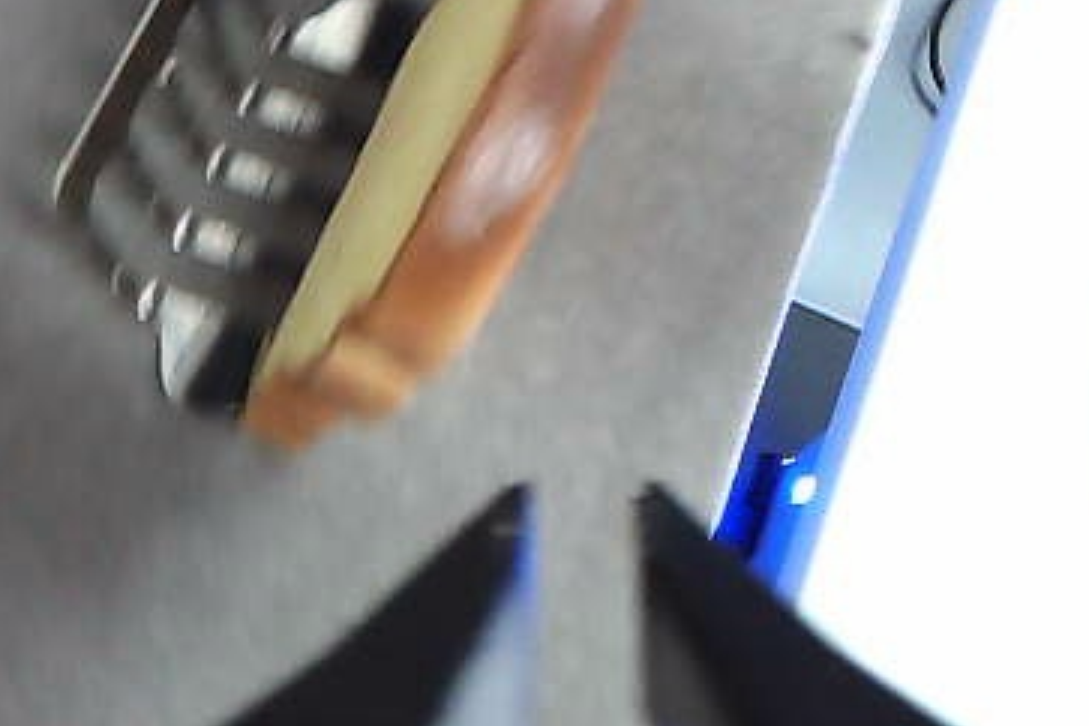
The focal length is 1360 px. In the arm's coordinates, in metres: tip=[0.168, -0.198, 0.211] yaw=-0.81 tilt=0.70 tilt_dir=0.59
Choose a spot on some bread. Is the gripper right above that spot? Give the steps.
Bread: at (490, 100)
Where the gripper would land: (466, 665)
Error right in the picture ~ -0.006 m
Error up in the picture ~ 0.079 m
Picture right, in the arm's axes = (cos(yaw), sin(yaw)) = (cos(-0.81), sin(-0.81)) = (0.689, -0.724)
Picture up, in the arm's axes = (-sin(yaw), cos(yaw)) = (0.724, 0.689)
Move = error right * picture right + error up * picture up = -0.006 * (0.689, -0.724) + 0.079 * (0.724, 0.689) = (0.053, 0.059) m
New position = tip + move = (0.168, -0.198) + (0.053, 0.059) = (0.221, -0.139) m
Length of the move = sqrt(0.053**2 + 0.059**2) = 0.079 m
Lined up (within 0.02 m)? 0.079 >= 0.02, so no
